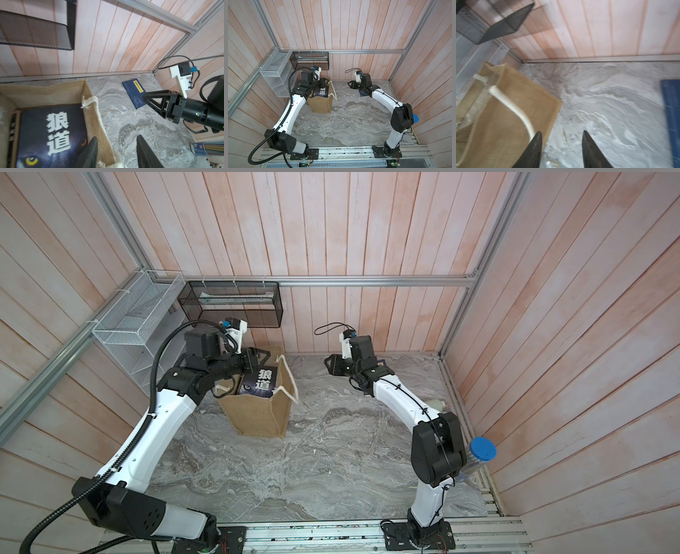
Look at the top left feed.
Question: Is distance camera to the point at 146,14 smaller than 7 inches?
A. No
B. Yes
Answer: A

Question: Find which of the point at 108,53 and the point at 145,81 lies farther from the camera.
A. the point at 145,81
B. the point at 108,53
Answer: A

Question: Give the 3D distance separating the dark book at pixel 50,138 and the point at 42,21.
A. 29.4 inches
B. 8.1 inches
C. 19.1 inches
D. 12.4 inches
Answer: D

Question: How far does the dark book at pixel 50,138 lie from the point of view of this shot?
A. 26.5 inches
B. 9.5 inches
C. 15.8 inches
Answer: B

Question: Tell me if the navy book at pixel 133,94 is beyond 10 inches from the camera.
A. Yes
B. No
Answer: A

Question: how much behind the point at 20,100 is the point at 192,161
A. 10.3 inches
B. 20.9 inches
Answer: A

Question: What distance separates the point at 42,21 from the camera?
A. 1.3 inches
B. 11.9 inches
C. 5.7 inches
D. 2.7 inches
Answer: B

